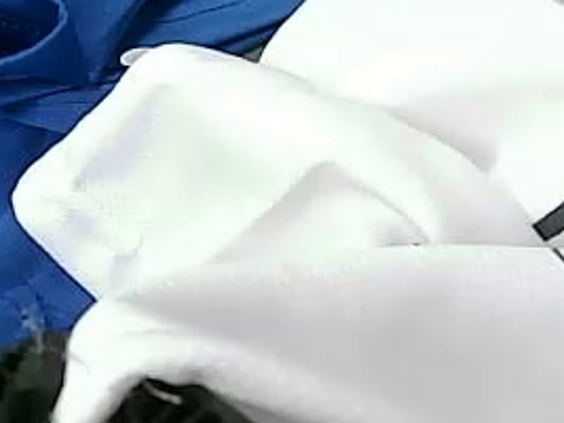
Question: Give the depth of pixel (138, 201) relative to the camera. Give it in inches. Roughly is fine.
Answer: about 7 inches

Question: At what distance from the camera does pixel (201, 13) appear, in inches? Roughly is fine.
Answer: about 10 inches

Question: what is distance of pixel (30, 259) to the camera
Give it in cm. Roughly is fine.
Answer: about 23 centimetres

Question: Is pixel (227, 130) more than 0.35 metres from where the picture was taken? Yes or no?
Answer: no

